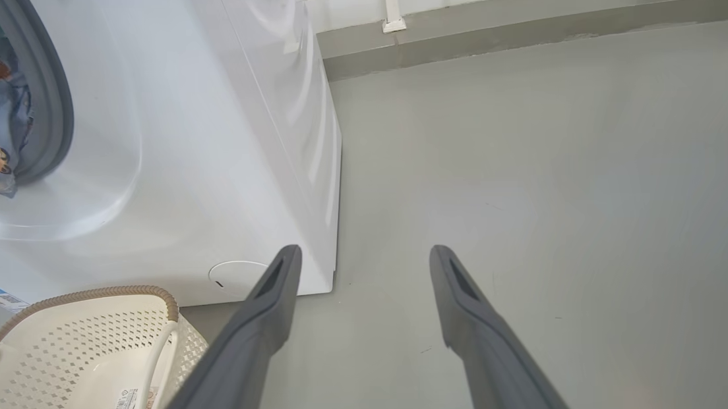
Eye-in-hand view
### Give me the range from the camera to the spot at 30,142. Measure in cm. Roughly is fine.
28 centimetres.

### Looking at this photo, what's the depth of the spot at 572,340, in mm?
378 millimetres.

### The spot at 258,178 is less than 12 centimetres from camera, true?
No.

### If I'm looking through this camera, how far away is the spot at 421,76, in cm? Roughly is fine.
85 centimetres.

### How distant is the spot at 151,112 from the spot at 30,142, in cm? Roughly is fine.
15 centimetres.

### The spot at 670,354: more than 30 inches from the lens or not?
No.

